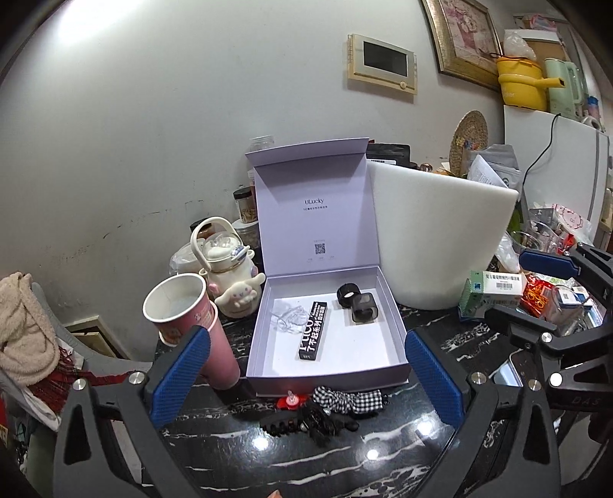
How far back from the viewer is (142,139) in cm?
44.5

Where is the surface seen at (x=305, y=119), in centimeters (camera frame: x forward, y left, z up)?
(53.7, 0.0, 36.6)

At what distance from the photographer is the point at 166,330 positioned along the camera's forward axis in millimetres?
217

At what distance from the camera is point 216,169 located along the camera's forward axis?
54.5 centimetres

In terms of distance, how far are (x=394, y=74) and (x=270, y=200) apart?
537 millimetres

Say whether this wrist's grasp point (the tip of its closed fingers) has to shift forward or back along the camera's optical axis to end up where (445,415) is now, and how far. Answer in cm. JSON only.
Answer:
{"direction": "back", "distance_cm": 6.9}

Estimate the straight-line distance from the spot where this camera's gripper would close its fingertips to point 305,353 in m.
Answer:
0.238

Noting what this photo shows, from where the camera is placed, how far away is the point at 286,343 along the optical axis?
38.3cm

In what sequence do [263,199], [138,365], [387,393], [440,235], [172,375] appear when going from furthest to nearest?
1. [138,365]
2. [263,199]
3. [440,235]
4. [387,393]
5. [172,375]

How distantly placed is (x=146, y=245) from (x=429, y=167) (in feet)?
3.029

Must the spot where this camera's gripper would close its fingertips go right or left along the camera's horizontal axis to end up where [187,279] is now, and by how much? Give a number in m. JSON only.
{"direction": "left", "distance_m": 0.153}

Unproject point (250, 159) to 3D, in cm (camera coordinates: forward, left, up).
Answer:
(40.7, 10.4, 18.8)

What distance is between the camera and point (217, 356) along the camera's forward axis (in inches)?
10.76

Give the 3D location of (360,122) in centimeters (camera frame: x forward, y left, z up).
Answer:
(57.1, -15.5, 38.5)

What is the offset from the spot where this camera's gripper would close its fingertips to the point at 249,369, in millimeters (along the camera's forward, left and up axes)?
(157, 76, -114)

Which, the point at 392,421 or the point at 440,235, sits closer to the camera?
the point at 392,421

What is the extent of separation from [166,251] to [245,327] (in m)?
0.373

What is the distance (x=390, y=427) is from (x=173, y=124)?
0.747m

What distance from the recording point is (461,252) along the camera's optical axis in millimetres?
321

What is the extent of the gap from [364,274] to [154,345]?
832 millimetres

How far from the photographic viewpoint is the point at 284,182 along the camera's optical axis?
43.7 cm

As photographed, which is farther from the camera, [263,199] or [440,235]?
[263,199]

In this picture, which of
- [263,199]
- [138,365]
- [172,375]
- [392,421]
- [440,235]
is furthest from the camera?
[138,365]

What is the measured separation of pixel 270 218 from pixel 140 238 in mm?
435

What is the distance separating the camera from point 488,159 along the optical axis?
0.427m

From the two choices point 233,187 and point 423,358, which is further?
point 233,187

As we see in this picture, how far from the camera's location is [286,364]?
0.345 metres
